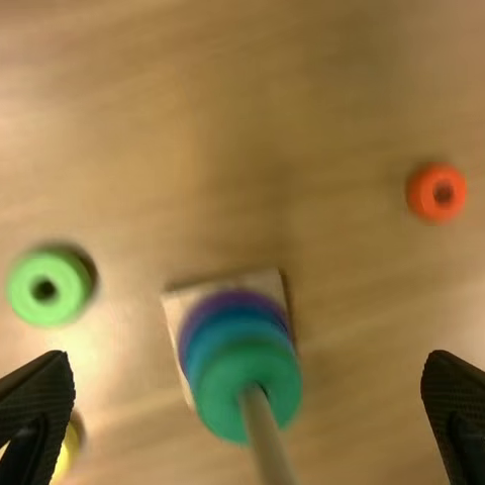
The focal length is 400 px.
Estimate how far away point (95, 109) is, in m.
0.265
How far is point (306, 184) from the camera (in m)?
0.292
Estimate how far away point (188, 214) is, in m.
0.282
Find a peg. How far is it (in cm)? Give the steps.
Location: (266, 439)
Edges: (249, 444), (278, 434)
Size in pixels = √((278 − 249)² + (444 − 434)²) = 31 px
Real size ≈ 1.3 cm
Distance from the camera = focal length × real size / size in pixels = 400 × 1.3 / 31 = 16.8 cm
